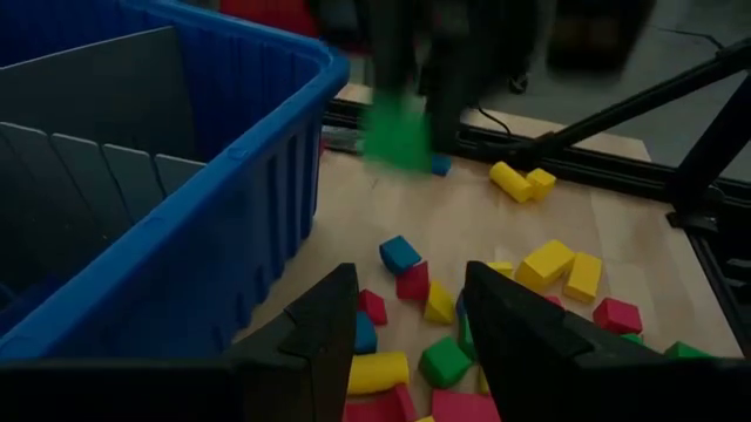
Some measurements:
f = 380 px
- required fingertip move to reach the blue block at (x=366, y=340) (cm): 2.1 left, 16.0 down, 17.6 forward
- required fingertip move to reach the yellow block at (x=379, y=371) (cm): 1.0 left, 17.1 down, 15.1 forward
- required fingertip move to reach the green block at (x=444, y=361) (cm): 4.6 right, 17.5 down, 16.7 forward
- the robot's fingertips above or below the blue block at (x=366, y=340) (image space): above
